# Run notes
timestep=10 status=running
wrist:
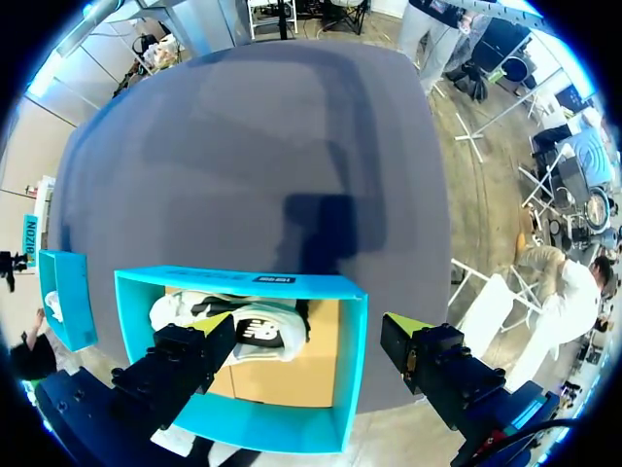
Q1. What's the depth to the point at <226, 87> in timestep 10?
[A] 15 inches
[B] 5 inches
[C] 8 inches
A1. A

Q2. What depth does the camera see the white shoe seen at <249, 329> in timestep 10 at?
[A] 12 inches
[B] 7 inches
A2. A

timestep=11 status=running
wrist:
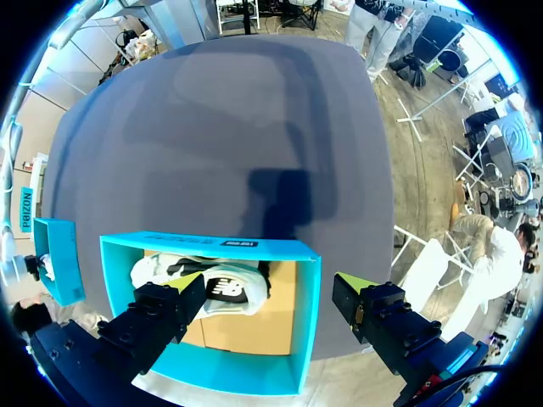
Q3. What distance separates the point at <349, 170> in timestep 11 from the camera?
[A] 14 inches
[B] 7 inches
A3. A

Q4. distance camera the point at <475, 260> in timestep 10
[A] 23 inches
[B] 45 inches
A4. B

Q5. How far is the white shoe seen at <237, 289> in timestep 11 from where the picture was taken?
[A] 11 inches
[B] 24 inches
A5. A

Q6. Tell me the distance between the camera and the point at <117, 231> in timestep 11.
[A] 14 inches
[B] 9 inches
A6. A

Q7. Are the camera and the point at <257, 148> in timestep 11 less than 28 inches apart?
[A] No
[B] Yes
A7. B

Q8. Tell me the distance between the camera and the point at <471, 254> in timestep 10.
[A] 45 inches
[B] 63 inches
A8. A

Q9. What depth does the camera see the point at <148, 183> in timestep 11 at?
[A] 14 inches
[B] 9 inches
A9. A

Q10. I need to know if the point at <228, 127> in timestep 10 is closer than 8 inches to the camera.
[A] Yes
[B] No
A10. B

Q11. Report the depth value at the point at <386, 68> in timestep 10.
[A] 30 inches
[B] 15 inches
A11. B

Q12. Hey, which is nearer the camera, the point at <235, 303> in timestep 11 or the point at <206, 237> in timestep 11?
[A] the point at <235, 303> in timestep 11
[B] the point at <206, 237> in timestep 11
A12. A

